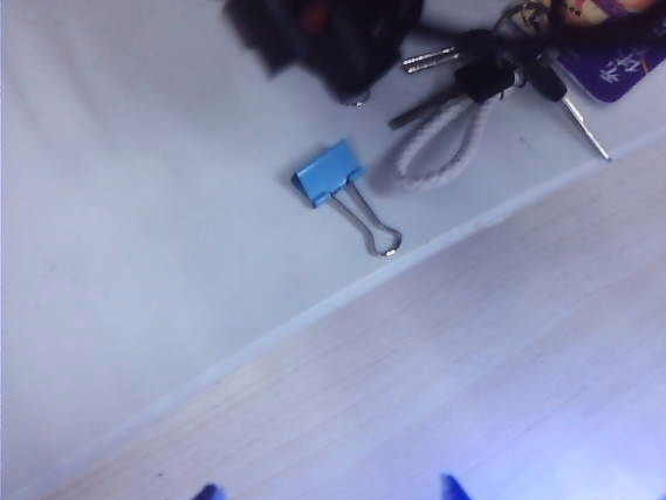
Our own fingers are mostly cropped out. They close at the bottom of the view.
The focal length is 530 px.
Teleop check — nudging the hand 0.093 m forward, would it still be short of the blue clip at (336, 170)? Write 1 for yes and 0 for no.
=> 1
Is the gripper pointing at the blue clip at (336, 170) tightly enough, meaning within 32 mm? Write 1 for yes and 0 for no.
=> 1
